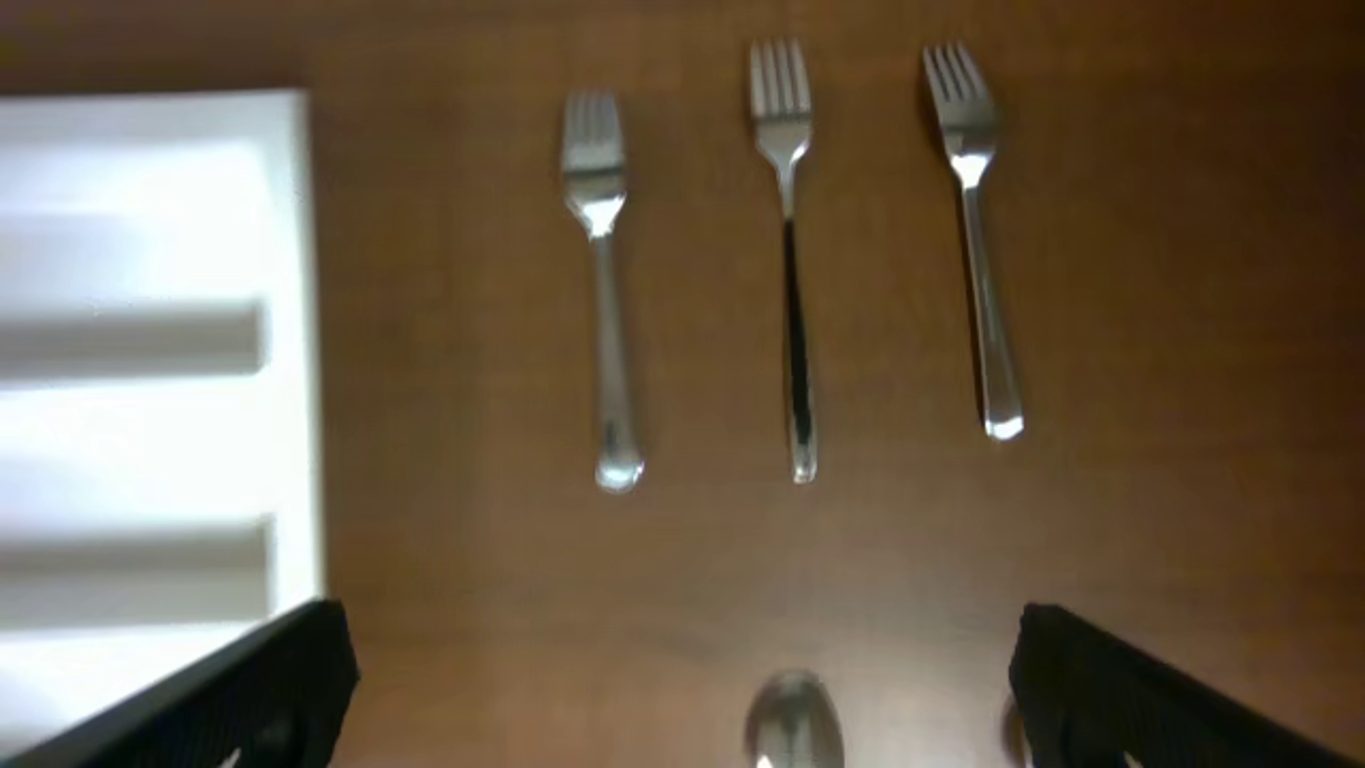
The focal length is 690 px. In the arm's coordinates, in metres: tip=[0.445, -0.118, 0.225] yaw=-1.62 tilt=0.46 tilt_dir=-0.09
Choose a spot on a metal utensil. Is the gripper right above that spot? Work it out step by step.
Metal utensil: pixel (779, 88)
Spot straight below the gripper: (667, 472)
Offset right in the picture ≈ 0.051 m
Offset up in the picture ≈ 0.182 m
Picture right, in the arm's axes = (cos(yaw), sin(yaw)) = (cos(-1.62), sin(-1.62)) = (-0.049, -0.999)
Picture up, in the arm's axes = (-sin(yaw), cos(yaw)) = (0.999, -0.049)
Move = offset right × picture right + offset up × picture up = 0.051 × (-0.049, -0.999) + 0.182 × (0.999, -0.049) = (0.179, -0.060) m
New position = tip + move = (0.445, -0.118) + (0.179, -0.060) = (0.624, -0.178) m
Distance to move = √(0.179² + (-0.060)²) = 0.189 m
Lined up (within 0.02 m)? 0.189 ≥ 0.02, so no
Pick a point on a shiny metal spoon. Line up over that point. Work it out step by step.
Shiny metal spoon: pixel (790, 717)
Spot straight below the gripper: (667, 472)
Offset right in the picture ≈ 0.060 m
Offset up in the picture ≈ -0.116 m
Picture right, in the arm's axes = (cos(yaw), sin(yaw)) = (cos(-1.62), sin(-1.62)) = (-0.049, -0.999)
Picture up, in the arm's axes = (-sin(yaw), cos(yaw)) = (0.999, -0.049)
Move = offset right × picture right + offset up × picture up = 0.060 × (-0.049, -0.999) + (-0.116) × (0.999, -0.049) = (-0.119, -0.054) m
New position = tip + move = (0.445, -0.118) + (-0.119, -0.054) = (0.326, -0.172) m
Distance to move = √((-0.119)² + (-0.054)²) = 0.131 m
Lined up before moving (within 0.02 m)? 0.131 ≥ 0.02, so no
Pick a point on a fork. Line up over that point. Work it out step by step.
Fork: pixel (965, 105)
Spot straight below the gripper: (667, 472)
Offset right in the picture ≈ 0.138 m
Offset up in the picture ≈ 0.173 m
Picture right, in the arm's axes = (cos(yaw), sin(yaw)) = (cos(-1.62), sin(-1.62)) = (-0.049, -0.999)
Picture up, in the arm's axes = (-sin(yaw), cos(yaw)) = (0.999, -0.049)
Move = offset right × picture right + offset up × picture up = 0.138 × (-0.049, -0.999) + 0.173 × (0.999, -0.049) = (0.166, -0.146) m
New position = tip + move = (0.445, -0.118) + (0.166, -0.146) = (0.611, -0.264) m
Distance to move = √(0.166² + (-0.146)²) = 0.221 m
Lined up before moving (within 0.02 m)? 0.221 ≥ 0.02, so no
